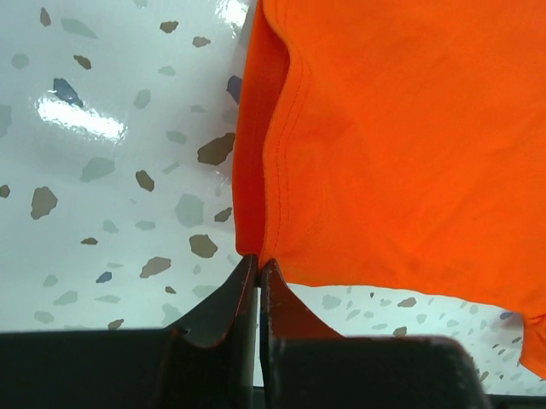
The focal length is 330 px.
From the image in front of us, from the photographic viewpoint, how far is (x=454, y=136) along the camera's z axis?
0.239m

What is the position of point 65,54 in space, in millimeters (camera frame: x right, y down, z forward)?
(-102, -73, 157)

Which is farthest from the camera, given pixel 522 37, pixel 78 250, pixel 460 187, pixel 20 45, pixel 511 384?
pixel 511 384

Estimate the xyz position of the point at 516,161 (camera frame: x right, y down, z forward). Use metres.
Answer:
(0.193, -0.037, 0.267)

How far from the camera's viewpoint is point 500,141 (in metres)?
0.254

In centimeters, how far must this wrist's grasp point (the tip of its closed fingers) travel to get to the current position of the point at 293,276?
9.7

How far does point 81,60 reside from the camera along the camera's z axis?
0.523 feet

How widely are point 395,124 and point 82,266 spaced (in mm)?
221

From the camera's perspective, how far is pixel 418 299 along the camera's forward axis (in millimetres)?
311

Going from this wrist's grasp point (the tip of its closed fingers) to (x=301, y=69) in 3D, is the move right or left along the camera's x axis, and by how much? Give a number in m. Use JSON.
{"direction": "right", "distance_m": 0.021}

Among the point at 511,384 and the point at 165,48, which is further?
the point at 511,384

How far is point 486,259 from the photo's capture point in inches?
11.96

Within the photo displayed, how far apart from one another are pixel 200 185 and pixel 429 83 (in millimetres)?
162

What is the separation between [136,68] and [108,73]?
0.54 inches

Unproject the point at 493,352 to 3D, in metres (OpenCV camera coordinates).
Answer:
(0.259, 0.175, 0.396)

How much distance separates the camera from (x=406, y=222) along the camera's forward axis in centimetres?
26.1

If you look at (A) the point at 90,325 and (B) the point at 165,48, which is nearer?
(B) the point at 165,48

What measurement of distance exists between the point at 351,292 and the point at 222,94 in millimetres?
191

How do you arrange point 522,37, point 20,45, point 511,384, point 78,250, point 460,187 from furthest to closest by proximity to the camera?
point 511,384
point 460,187
point 522,37
point 78,250
point 20,45

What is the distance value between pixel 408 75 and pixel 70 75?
7.55 inches

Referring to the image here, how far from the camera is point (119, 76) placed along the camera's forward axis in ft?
0.547

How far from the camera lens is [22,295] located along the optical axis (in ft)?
0.661

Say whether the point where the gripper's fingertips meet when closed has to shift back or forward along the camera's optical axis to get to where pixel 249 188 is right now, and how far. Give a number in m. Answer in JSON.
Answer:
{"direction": "forward", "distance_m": 0.048}

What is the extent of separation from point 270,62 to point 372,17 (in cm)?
6.6

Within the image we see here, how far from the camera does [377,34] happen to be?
0.194 m

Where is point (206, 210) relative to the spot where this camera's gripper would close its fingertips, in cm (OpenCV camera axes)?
(-3.8, -2.2, 6.3)

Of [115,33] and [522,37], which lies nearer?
[115,33]
